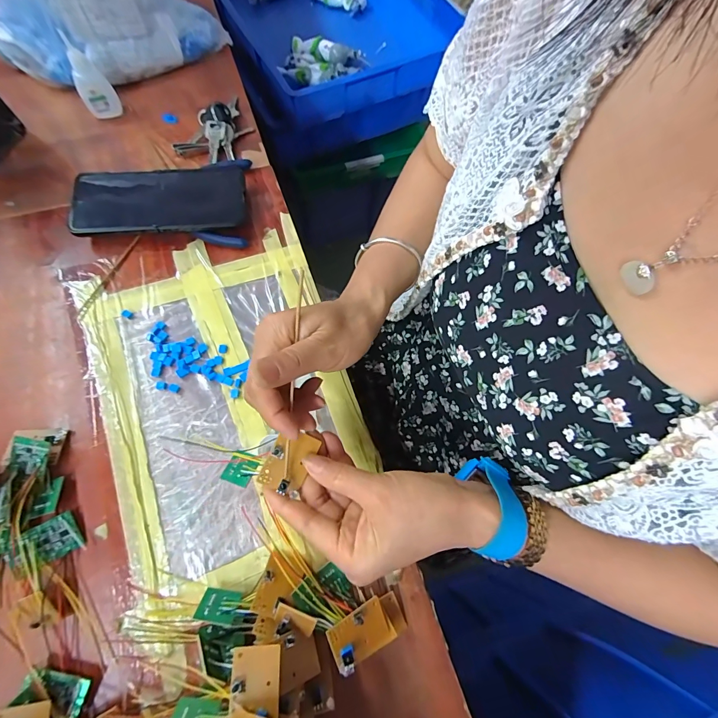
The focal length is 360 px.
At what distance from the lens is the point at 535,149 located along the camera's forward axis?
0.618ft

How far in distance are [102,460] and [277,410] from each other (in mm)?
206

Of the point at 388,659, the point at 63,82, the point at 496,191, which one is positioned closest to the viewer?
the point at 496,191

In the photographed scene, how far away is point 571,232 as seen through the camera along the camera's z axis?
0.603 ft

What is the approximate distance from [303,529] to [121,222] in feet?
1.184

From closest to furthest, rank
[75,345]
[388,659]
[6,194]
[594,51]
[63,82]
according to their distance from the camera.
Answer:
[594,51], [388,659], [75,345], [6,194], [63,82]

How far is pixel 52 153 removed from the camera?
0.430 m

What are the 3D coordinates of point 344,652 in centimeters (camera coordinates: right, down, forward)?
(-1.0, 20.7, 25.3)

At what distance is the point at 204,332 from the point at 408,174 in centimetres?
25.7

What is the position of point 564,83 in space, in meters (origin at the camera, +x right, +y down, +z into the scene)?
(0.100, -0.135, 0.175)

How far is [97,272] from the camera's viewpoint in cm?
37.9

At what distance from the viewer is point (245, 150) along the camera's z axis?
442 millimetres

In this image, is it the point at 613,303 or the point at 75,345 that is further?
the point at 75,345

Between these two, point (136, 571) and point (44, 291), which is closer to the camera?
point (136, 571)

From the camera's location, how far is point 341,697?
0.881 feet

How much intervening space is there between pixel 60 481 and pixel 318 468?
0.237 meters

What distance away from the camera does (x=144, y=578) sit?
0.290m

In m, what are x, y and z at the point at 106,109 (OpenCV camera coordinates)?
(-0.316, -0.313, 0.449)

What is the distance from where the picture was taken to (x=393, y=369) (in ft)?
1.378

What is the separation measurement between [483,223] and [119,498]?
360 mm

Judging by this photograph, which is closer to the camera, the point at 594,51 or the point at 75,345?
the point at 594,51

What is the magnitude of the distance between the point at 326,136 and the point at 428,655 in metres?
0.952

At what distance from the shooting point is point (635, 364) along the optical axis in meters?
0.171
